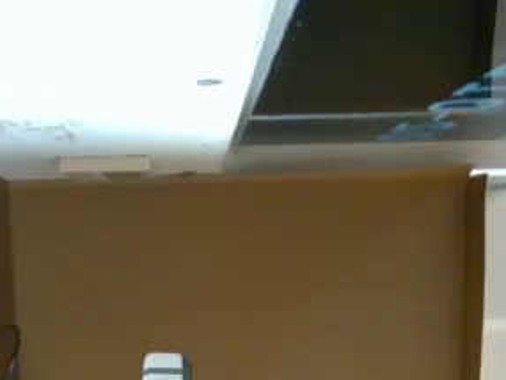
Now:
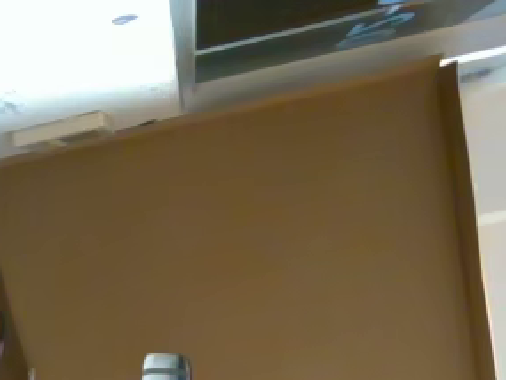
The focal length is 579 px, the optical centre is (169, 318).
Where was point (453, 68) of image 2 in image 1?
[483, 179]
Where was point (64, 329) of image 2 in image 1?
[65, 355]
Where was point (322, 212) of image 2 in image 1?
[337, 290]
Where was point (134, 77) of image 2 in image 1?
[193, 131]
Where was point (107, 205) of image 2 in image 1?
[132, 243]
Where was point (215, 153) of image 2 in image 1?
[245, 215]
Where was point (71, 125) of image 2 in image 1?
[119, 163]
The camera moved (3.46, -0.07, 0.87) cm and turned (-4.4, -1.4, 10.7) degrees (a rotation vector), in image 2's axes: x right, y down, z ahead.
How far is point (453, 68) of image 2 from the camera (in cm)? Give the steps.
Match in image 1: (483, 179)
Lens distortion: small
Without the rotation = (483, 179) rotated by (4.4, 1.4, -10.7) degrees = (473, 69)
Parallax in x = 473 - 453 = 20 px
Pixels from centre = 473 - 169 = 304 px
Depth = (focal length × move right - pixels from centre × move ahead) / parallax = (579 × 3.46 - 304 × 0.87) / 20 = (2003.34 - 264.48) / 20 = 1738.86 / 20 = 86.9 cm
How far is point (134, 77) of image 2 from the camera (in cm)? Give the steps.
Match in image 1: (193, 131)
Lens distortion: small
Without the rotation = (193, 131) rotated by (4.4, 1.4, -10.7) degrees = (168, 78)
Parallax in x = 168 - 134 = 34 px
Pixels from centre = 168 - 169 = -1 px
Depth = (focal length × move right - pixels from centre × move ahead) / parallax = (579 × 3.46 - (-1) × 0.87) / 34 = (2003.34 - (-0.87)) / 34 = 2004.21 / 34 = 58.9 cm
